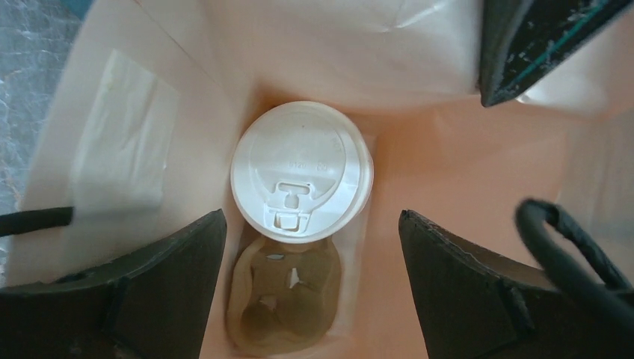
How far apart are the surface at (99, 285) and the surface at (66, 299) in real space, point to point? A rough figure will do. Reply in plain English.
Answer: As the crow flies, the surface at (99, 285) to the surface at (66, 299) is 1 cm.
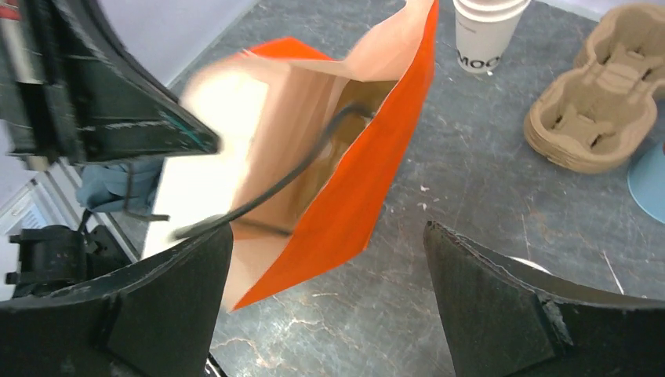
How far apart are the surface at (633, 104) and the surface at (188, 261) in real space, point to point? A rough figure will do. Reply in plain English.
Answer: As the crow flies, the surface at (633, 104) to the surface at (188, 261) is 47 cm.
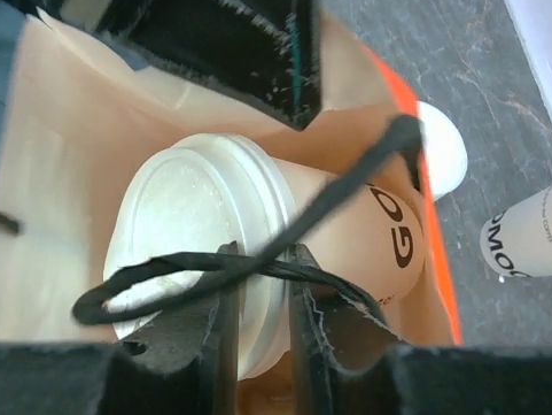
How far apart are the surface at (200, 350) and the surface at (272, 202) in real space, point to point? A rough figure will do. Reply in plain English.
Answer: As the crow flies, the surface at (200, 350) to the surface at (272, 202) is 8 cm.
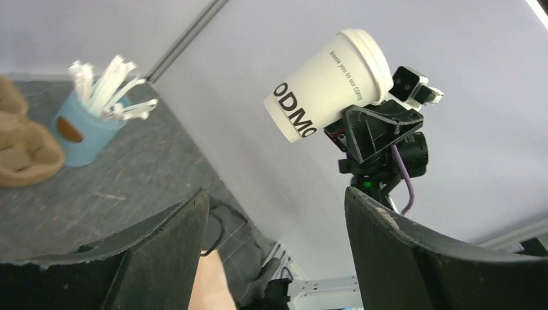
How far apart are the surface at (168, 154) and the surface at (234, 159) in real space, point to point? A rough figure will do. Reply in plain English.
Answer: As the crow flies, the surface at (168, 154) to the surface at (234, 159) is 23 cm.
